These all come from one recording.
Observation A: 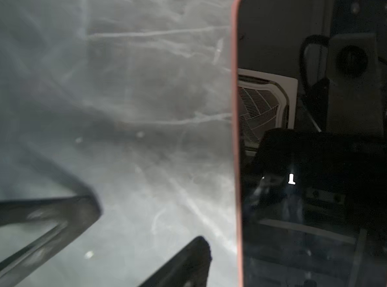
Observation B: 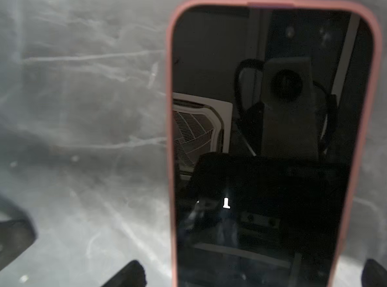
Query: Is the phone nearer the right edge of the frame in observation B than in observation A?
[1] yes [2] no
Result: 2
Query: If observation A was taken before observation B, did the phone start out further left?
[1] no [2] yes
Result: 1
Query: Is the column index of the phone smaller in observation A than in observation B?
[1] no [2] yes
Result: 1
